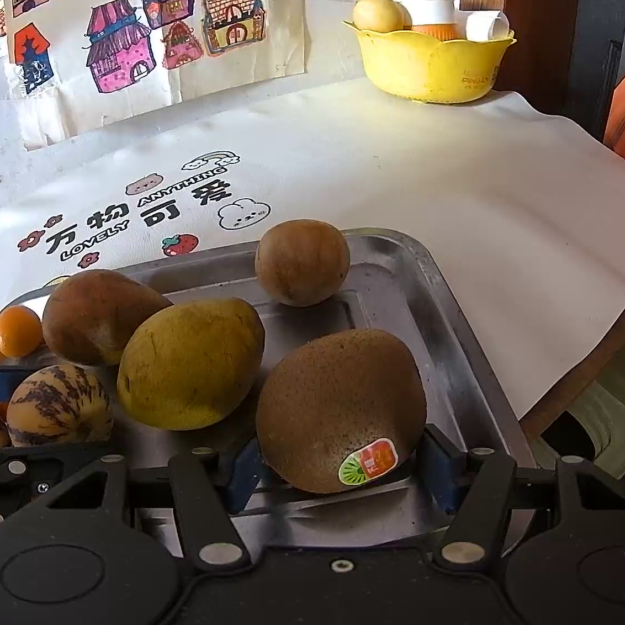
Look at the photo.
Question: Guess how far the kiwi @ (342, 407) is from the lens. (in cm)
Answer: 11.6 centimeters

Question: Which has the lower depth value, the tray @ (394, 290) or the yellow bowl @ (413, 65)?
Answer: the tray

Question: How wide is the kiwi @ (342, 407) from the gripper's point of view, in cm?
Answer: 5.4 centimeters

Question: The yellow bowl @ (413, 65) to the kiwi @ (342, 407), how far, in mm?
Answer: 428 millimeters

